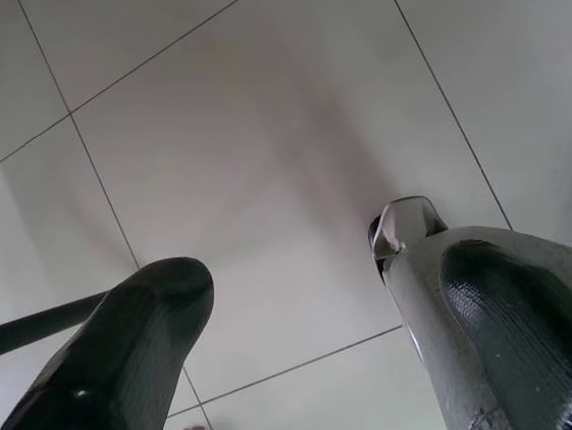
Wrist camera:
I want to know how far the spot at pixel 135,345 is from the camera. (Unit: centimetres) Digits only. 6.5
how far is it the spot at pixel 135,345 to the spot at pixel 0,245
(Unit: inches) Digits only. 37.8
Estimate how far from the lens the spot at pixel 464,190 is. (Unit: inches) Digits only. 22.9
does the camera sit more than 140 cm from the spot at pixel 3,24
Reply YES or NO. NO
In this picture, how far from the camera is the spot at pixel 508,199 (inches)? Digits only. 22.4
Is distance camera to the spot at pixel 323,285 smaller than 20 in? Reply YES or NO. NO
